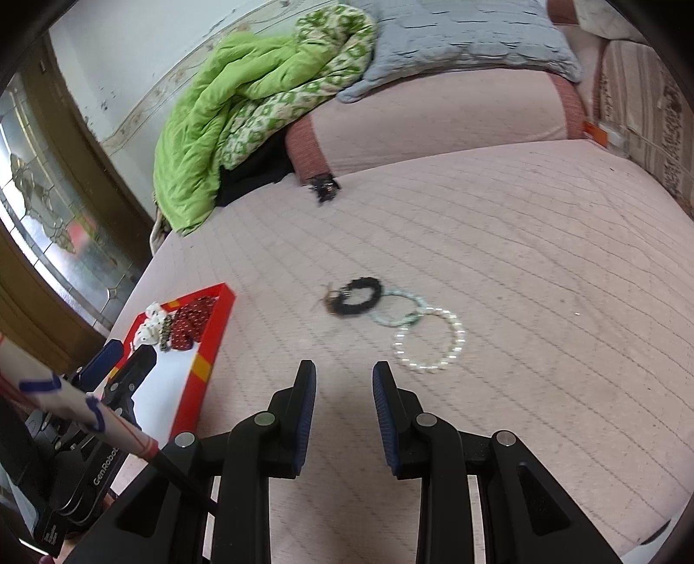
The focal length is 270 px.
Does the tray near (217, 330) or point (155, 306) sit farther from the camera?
point (155, 306)
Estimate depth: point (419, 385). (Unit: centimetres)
20.9 centimetres
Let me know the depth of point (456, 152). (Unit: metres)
0.469 metres
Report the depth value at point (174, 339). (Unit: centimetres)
32.1 centimetres
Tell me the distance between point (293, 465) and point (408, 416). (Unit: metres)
0.039 metres
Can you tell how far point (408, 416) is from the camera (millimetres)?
79 millimetres
